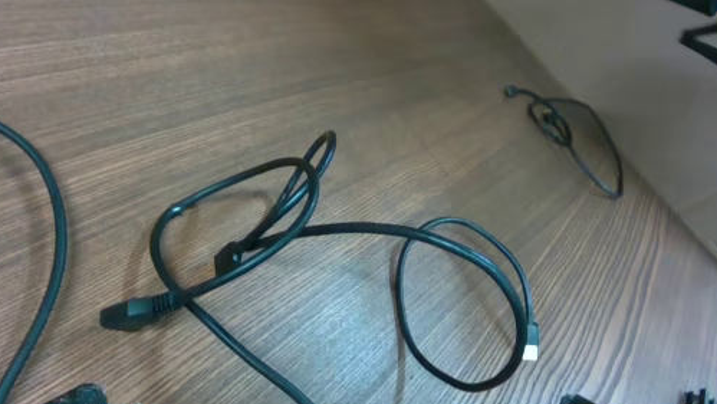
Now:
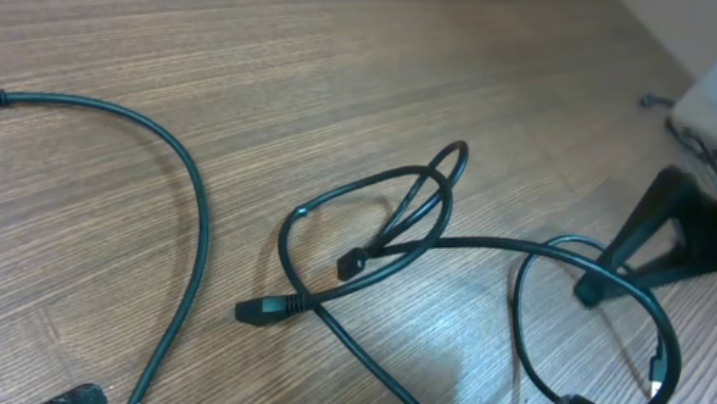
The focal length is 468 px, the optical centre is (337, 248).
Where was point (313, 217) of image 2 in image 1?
[190, 215]
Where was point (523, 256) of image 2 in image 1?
[403, 240]
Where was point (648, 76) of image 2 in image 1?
[511, 70]
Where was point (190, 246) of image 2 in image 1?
[47, 254]
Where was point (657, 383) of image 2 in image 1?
[530, 346]
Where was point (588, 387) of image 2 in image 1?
[468, 357]
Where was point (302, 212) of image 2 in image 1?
[177, 210]
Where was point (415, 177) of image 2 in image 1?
[293, 169]
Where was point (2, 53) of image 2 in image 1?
out of view
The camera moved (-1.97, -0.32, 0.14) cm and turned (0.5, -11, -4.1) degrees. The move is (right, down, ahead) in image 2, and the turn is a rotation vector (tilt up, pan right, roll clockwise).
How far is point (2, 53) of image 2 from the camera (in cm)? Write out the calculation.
Match in image 1: out of view, so can't triangulate
Depth: about 28.6 cm
